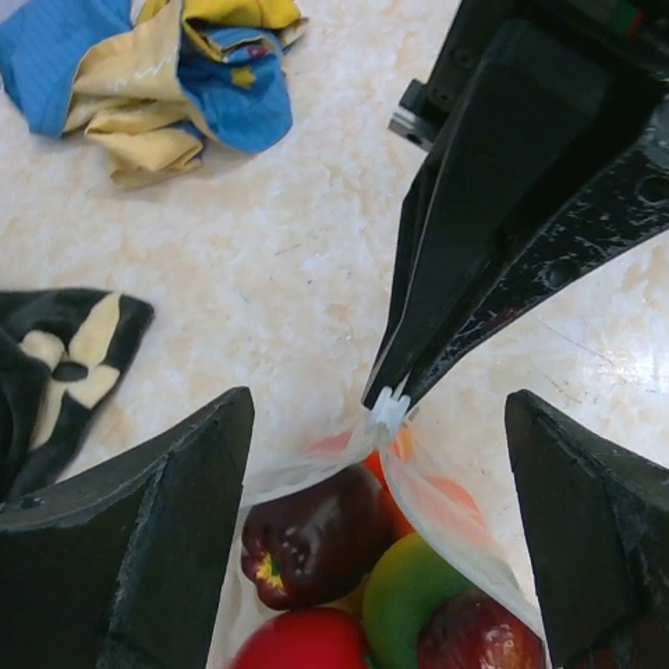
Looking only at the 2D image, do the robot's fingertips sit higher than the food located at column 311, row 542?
Yes.
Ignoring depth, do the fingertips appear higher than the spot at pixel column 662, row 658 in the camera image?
Yes.
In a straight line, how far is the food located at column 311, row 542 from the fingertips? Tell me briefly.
Right now, the food located at column 311, row 542 is 13.8 cm from the gripper tips.
